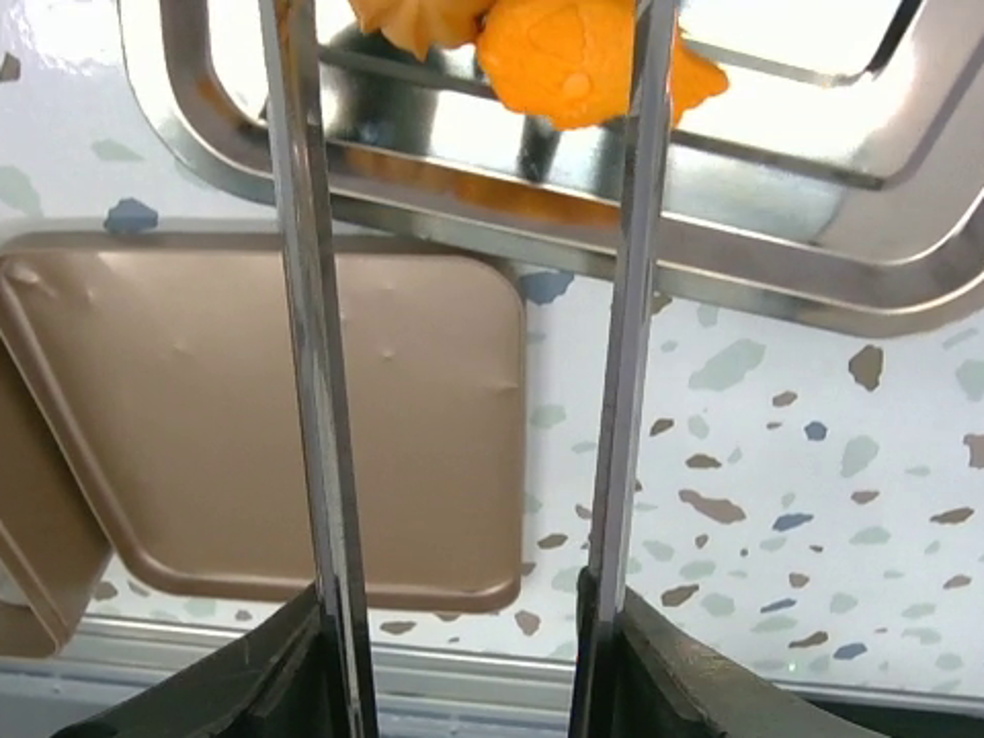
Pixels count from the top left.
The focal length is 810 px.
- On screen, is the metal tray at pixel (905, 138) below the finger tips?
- No.
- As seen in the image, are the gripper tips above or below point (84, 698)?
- The gripper tips appear above point (84, 698) in the image.
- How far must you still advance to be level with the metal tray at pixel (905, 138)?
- 13.2 cm or so.
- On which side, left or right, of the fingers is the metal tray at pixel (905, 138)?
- That's right.
